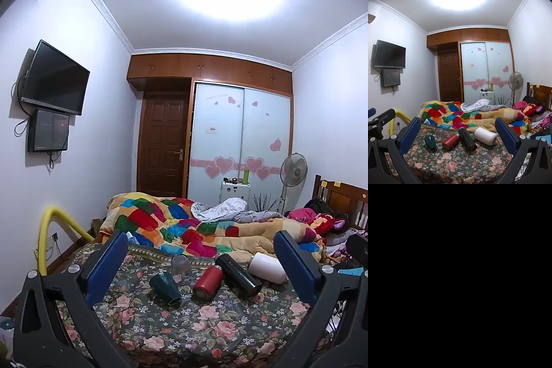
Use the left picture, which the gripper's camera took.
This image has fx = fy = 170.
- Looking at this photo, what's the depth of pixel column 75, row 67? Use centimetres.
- 98.6 centimetres
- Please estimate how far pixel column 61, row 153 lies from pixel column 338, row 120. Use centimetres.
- 259.2 centimetres
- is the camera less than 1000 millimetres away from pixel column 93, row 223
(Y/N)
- N
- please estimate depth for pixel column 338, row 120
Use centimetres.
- 113.2 centimetres
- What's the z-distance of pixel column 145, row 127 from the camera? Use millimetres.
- 2930 millimetres
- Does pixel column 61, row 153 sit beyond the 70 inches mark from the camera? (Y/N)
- N
